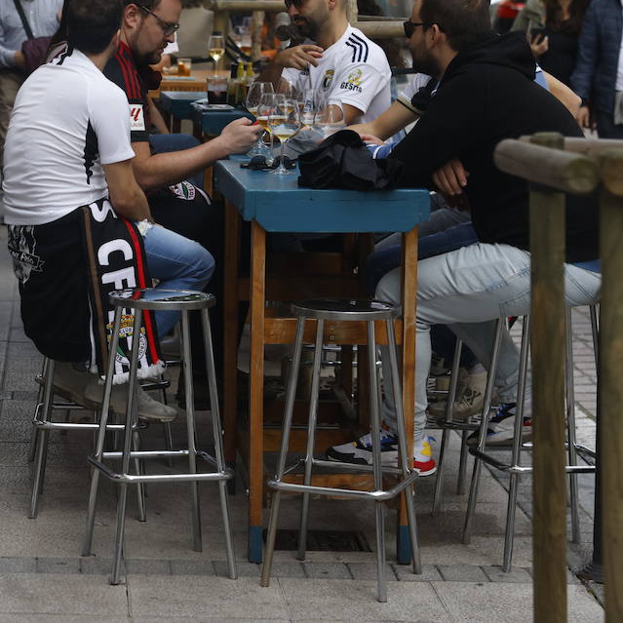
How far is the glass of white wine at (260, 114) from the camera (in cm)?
559.8
